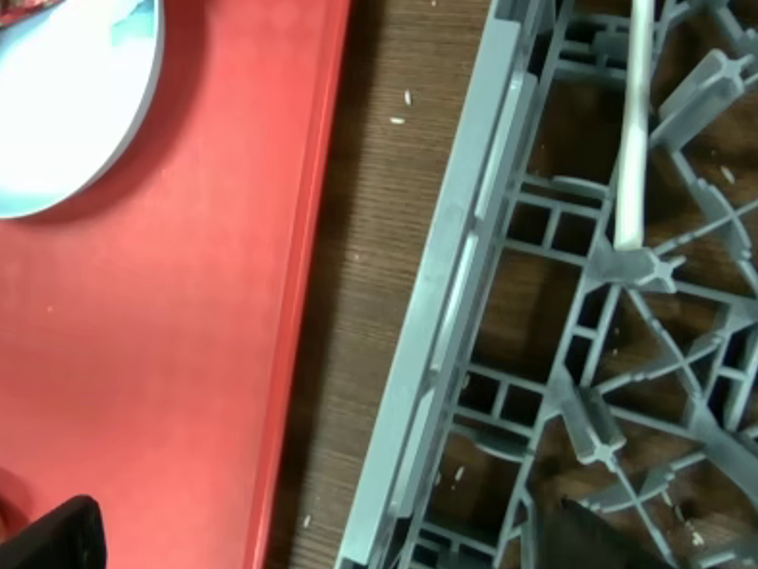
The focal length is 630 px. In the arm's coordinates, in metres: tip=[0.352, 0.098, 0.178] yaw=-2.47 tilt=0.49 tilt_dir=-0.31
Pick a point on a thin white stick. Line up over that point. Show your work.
Thin white stick: at (633, 143)
Spot straight below the gripper: (410, 416)
Offset right in the picture: about 0.067 m
Offset up in the picture: about 0.086 m
Picture right, in the arm's axes = (cos(yaw), sin(yaw)) = (cos(-2.47), sin(-2.47)) = (-0.783, -0.622)
Picture up, in the arm's axes = (-sin(yaw), cos(yaw)) = (0.622, -0.783)
Move = offset right * picture right + offset up * picture up = 0.067 * (-0.783, -0.622) + 0.086 * (0.622, -0.783) = (0.001, -0.109) m
Goal = tip + move = (0.352, 0.098) + (0.001, -0.109) = (0.353, -0.011) m
Distance to move = sqrt(0.001^2 + (-0.109)^2) = 0.109 m
Lined up before the move (within 0.02 m)? 0.109 >= 0.02, so no
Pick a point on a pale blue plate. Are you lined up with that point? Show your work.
Pale blue plate: at (8, 143)
Spot straight below the gripper: (410, 416)
Offset right in the picture: about -0.235 m
Offset up in the picture: about 0.111 m
Picture right, in the arm's axes = (cos(yaw), sin(yaw)) = (cos(-2.47), sin(-2.47)) = (-0.783, -0.622)
Picture up, in the arm's axes = (-sin(yaw), cos(yaw)) = (0.622, -0.783)
Move = offset right * picture right + offset up * picture up = -0.235 * (-0.783, -0.622) + 0.111 * (0.622, -0.783) = (0.253, 0.059) m
Goal = tip + move = (0.352, 0.098) + (0.253, 0.059) = (0.605, 0.157) m
Distance to move = sqrt(0.253^2 + 0.059^2) = 0.260 m
Lined up (within 0.02 m)? 0.260 >= 0.02, so no
